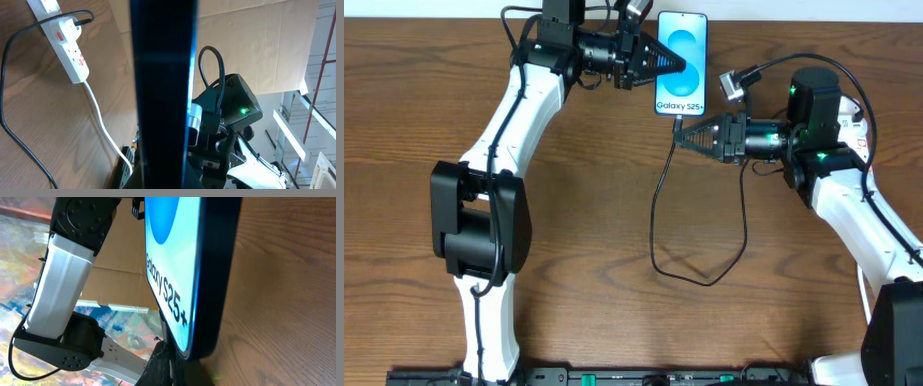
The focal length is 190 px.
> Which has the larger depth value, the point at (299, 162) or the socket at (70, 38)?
The point at (299, 162).
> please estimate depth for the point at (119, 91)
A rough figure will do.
About 750 mm.
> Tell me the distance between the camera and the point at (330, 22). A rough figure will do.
About 2825 mm.
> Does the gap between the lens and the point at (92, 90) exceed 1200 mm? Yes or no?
No.
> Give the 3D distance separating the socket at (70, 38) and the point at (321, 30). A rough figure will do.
About 3674 mm.
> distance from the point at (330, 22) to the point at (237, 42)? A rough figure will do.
About 3040 mm.
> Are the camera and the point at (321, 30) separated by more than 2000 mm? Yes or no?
Yes.
